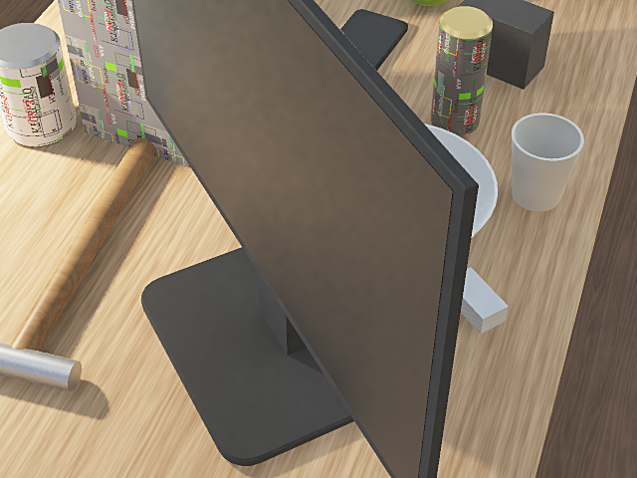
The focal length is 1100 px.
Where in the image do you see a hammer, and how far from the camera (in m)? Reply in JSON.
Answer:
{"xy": [57, 292], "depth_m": 0.990}

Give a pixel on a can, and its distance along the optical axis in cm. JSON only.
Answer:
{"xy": [31, 84], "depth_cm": 109.7}

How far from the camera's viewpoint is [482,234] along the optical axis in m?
1.072

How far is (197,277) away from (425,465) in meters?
0.379

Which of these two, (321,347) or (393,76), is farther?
(393,76)

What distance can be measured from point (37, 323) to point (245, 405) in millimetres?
200

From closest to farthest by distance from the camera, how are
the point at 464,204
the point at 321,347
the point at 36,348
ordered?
the point at 464,204, the point at 321,347, the point at 36,348

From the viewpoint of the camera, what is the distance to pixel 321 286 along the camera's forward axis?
77.2 centimetres

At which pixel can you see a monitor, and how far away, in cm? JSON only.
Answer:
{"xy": [313, 233], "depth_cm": 75.0}

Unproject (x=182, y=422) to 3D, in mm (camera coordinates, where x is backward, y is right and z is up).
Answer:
(-923, -114, -154)

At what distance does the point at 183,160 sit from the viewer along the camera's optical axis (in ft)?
3.722

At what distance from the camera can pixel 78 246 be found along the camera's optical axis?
1.027 m

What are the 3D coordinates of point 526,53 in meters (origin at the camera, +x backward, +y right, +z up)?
(-1.192, 0.226, 0.202)

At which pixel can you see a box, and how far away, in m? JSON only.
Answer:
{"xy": [516, 39], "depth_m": 1.189}

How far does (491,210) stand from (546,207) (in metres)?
0.100

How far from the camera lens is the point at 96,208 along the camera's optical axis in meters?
1.062

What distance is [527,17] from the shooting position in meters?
1.191

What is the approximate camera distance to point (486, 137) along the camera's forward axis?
117.0cm

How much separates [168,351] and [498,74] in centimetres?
51.4

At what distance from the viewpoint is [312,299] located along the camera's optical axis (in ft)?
2.635

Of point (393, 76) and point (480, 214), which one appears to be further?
point (393, 76)
